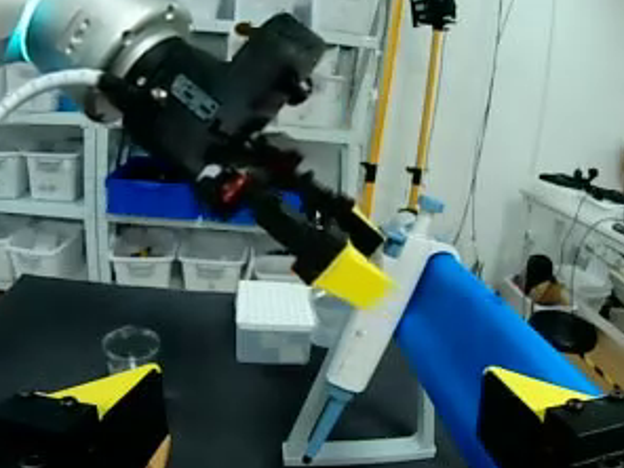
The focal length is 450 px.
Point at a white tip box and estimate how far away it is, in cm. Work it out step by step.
Pixel: (277, 321)
Opposite edges: (237, 321), (317, 321)
Size in pixels = 317 − 237 = 80 px
Physical size ≈ 10.6 cm
Distance = focal length × physical size / size in pixels = 450 × 10.6 / 80 = 59.6 cm
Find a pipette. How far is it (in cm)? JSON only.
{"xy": [359, 336], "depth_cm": 28.9}
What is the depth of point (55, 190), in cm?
179.3
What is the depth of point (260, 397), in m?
0.51
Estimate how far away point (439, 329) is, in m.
0.25
